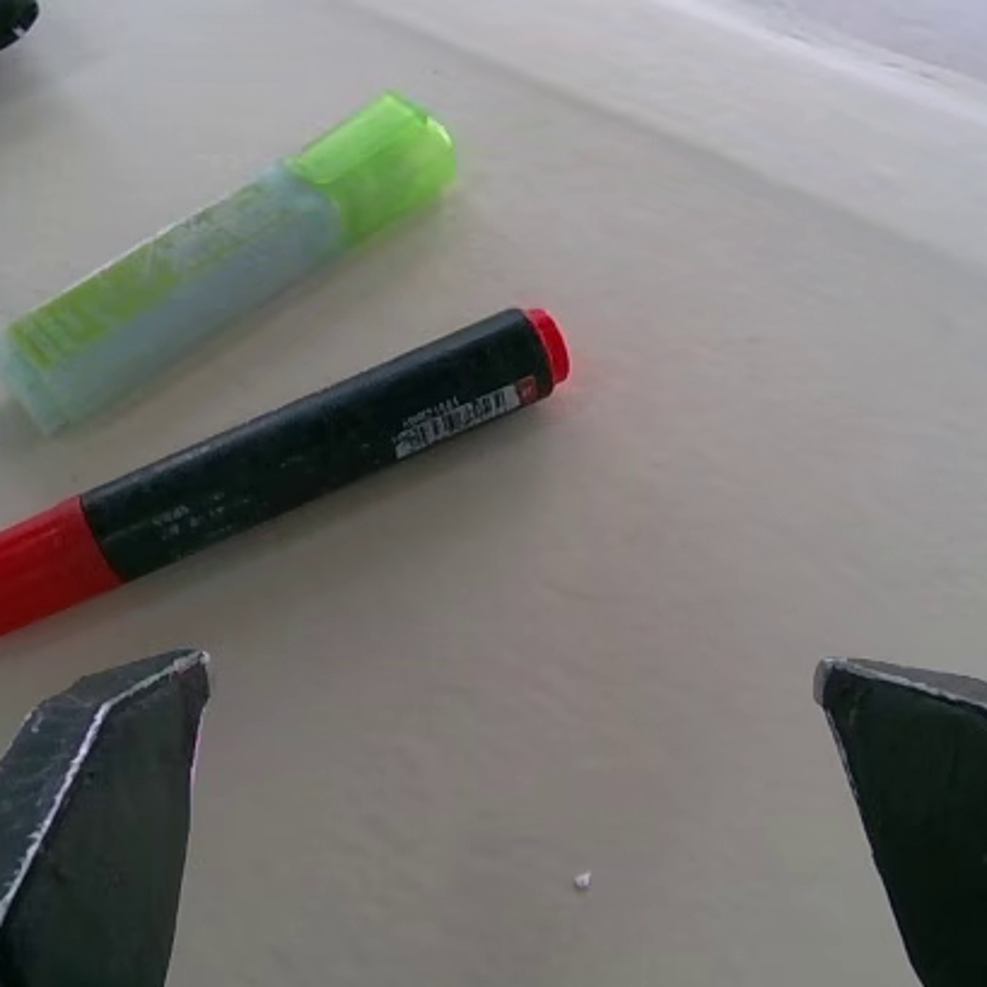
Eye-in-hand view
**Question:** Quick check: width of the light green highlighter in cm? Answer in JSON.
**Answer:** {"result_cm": 2.4}

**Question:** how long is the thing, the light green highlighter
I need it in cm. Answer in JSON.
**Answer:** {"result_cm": 11.3}

